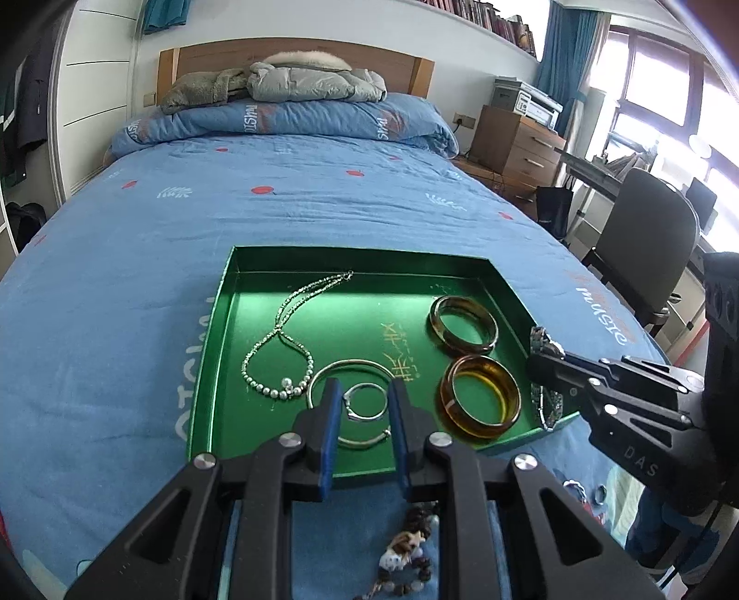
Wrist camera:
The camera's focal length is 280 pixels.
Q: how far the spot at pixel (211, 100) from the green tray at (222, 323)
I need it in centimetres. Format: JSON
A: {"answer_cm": 109.0}
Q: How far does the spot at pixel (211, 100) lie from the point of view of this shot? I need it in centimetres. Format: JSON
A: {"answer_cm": 74.5}
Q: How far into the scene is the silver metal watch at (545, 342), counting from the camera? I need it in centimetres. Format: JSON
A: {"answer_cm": 15.2}
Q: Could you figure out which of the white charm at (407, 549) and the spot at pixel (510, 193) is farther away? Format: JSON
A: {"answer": "spot at pixel (510, 193)"}
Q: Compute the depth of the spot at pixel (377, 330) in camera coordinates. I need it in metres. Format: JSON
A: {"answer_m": 0.254}
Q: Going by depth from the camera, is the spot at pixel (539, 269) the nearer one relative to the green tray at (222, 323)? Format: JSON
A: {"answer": false}
